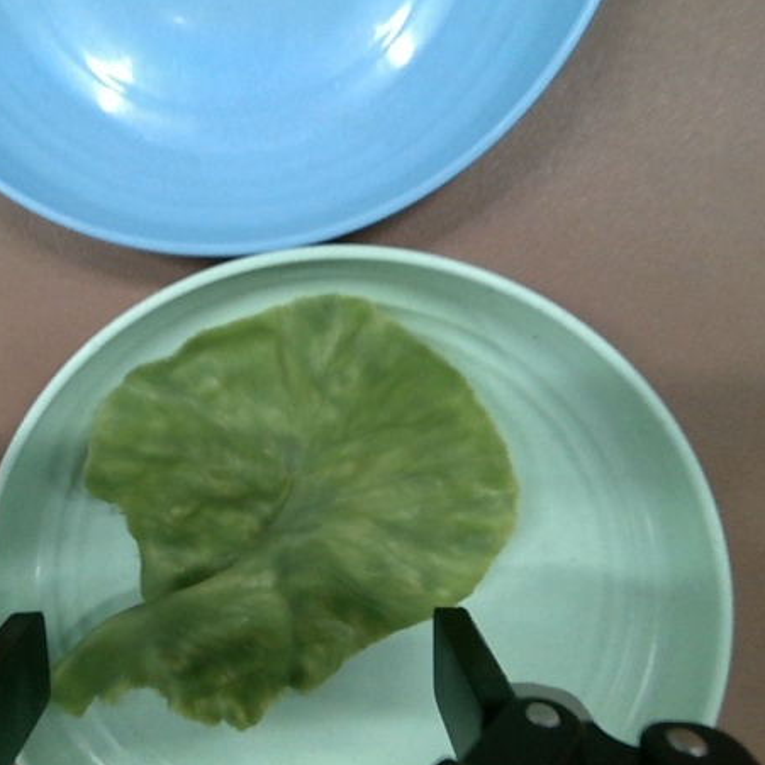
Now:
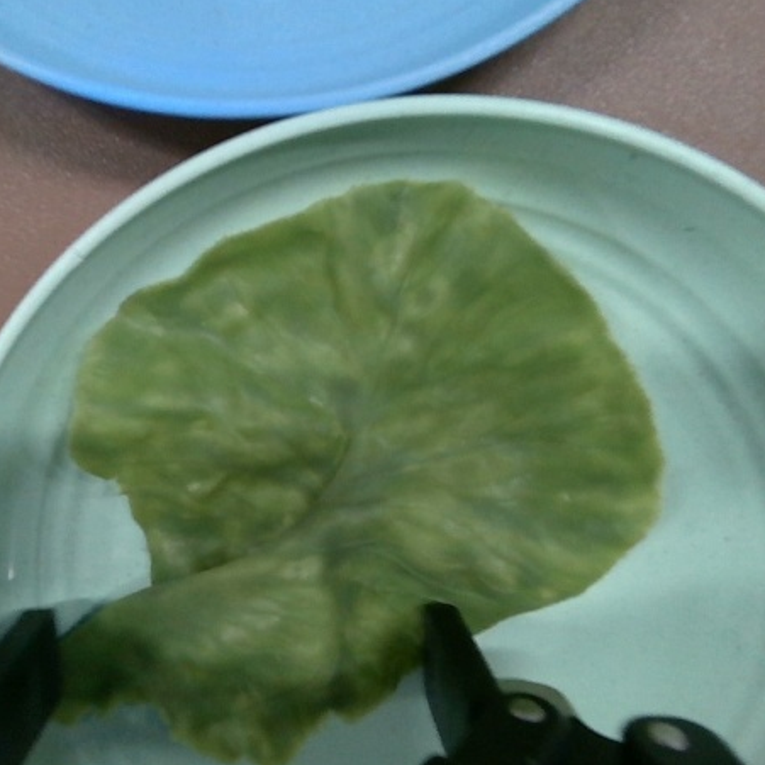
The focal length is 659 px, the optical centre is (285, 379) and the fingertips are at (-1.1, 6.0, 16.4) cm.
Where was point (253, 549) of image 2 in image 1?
[219, 558]
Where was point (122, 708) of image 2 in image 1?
[128, 690]
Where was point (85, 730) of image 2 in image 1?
[96, 707]
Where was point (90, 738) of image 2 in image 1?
[101, 712]
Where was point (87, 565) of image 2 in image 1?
[93, 566]
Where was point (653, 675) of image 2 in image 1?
[524, 645]
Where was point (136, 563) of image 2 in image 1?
[130, 566]
